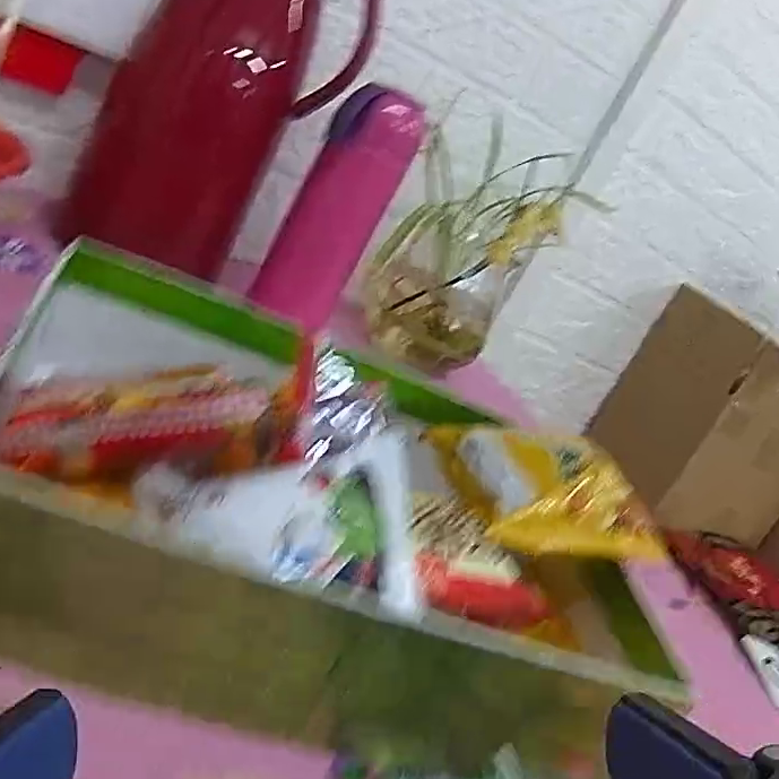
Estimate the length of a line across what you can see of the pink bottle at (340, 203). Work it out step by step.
Actual size ~ 5.9 cm
Edge pixels: (303, 184), (378, 224)
Size in the image = sqrt((378 - 303)**2 + (224 - 184)**2) = 85 px
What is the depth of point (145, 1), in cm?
52.8
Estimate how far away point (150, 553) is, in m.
0.226
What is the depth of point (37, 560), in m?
0.224
